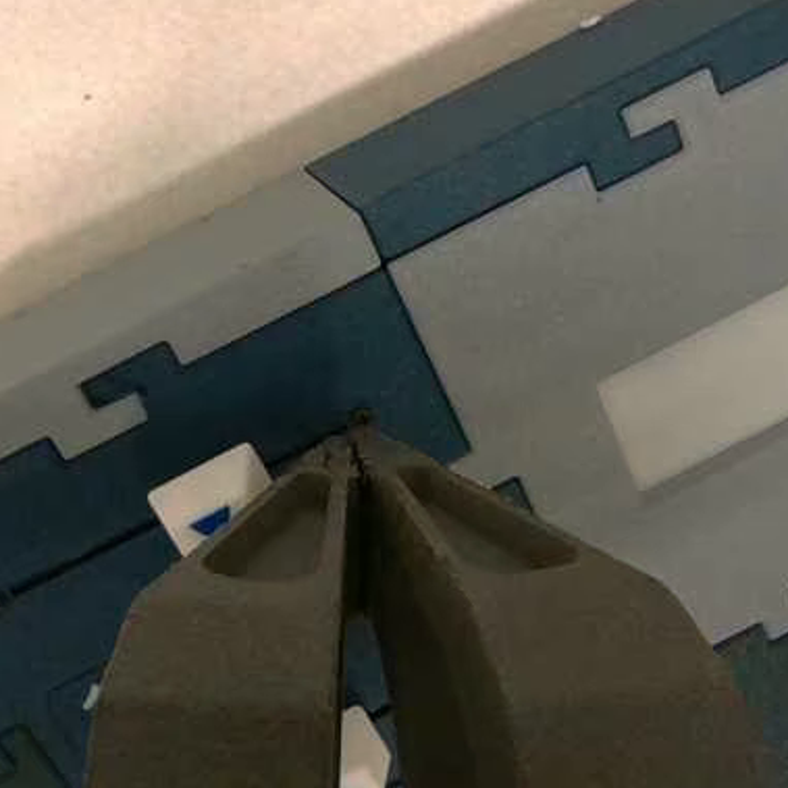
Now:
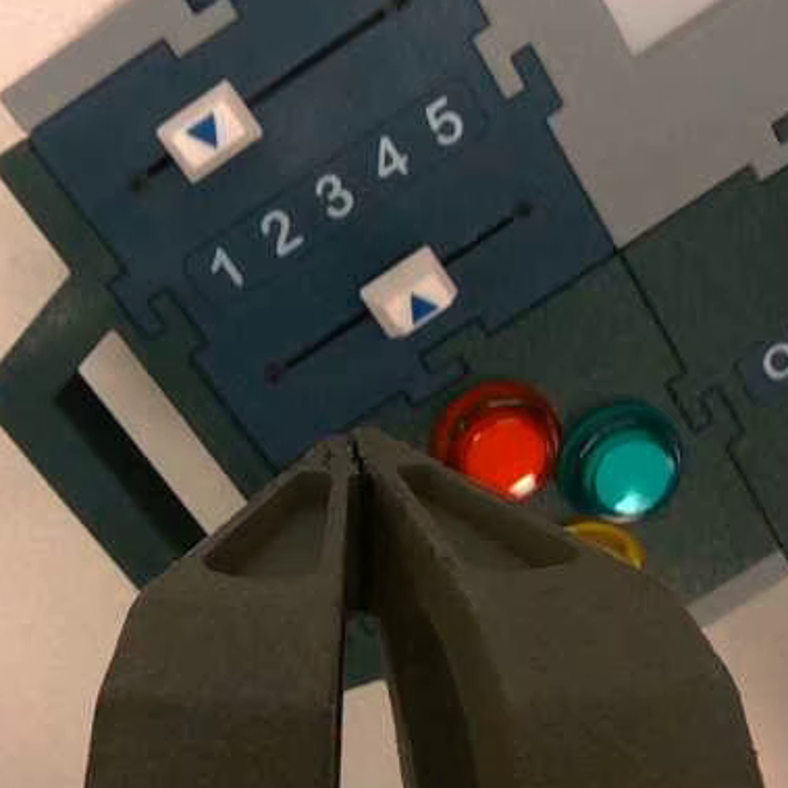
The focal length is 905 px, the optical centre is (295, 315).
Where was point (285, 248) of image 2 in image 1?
hidden
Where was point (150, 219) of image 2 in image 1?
[9, 644]
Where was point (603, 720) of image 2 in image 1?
on the gripper
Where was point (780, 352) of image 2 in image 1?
out of view
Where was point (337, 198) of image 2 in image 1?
hidden
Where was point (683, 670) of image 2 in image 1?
on the gripper
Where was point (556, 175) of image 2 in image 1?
hidden
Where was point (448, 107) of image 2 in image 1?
hidden
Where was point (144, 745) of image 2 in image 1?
on the gripper
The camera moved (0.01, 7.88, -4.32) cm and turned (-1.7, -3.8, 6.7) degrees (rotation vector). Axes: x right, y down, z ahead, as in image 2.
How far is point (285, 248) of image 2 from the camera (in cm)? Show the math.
Match in image 1: hidden, so can't triangulate
Estimated depth: about 20.7 cm
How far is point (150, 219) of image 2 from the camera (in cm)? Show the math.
Match in image 1: (9, 644)
Lens distortion: small
Without the rotation = (9, 644) rotated by (1.7, 3.8, -6.7) degrees = (114, 635)
Disparity in y = 635 - 219 = 416 px
Pixels from centre = 635 - 315 = 320 px
Depth = (focal length * move down - pixels from centre * move ahead) / disparity = (905 * 7.88 - 320 * (-4.32)) / 416 = (7131.4 - (-1382.4)) / 416 = 8513.8 / 416 = 20.5 cm
